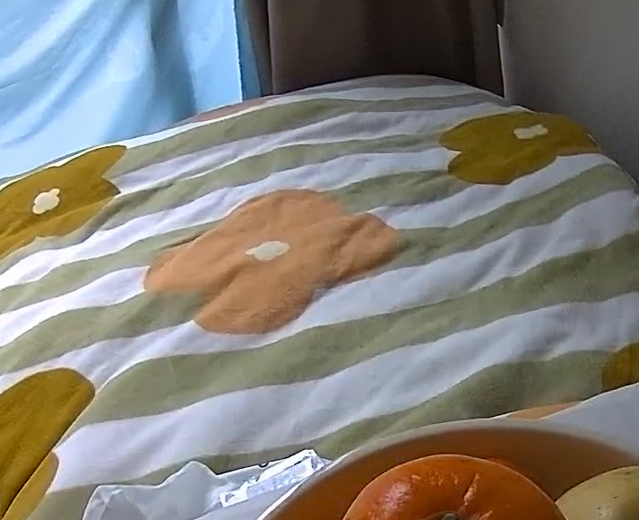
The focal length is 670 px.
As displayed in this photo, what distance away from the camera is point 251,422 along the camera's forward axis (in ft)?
1.847

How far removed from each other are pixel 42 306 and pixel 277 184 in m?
0.351

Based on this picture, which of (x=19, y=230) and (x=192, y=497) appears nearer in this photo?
(x=192, y=497)

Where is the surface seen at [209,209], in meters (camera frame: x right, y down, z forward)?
(-0.150, -0.072, 0.902)

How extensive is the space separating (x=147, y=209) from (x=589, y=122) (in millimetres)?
766

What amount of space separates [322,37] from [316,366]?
2.947ft

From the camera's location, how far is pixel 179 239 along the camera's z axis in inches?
33.30

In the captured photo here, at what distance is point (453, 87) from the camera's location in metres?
1.214

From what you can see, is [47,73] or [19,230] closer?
[19,230]

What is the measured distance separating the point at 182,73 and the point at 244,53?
0.144 metres

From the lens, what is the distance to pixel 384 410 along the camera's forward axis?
1.811 feet

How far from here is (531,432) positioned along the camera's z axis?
233mm

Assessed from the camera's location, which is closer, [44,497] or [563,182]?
[44,497]

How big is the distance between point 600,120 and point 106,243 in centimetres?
83.0

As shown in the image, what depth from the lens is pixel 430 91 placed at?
1186mm

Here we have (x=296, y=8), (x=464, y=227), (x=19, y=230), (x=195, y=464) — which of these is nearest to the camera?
(x=195, y=464)

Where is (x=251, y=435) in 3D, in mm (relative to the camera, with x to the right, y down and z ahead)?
(-60, 145, 552)

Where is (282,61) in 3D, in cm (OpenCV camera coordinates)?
(-8.7, -41.1, 134.0)

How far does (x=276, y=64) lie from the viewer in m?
1.352

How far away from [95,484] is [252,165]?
570 mm

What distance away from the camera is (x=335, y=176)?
921 mm

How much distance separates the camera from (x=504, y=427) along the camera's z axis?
0.777 feet

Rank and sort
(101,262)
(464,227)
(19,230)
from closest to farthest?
(464,227) < (101,262) < (19,230)
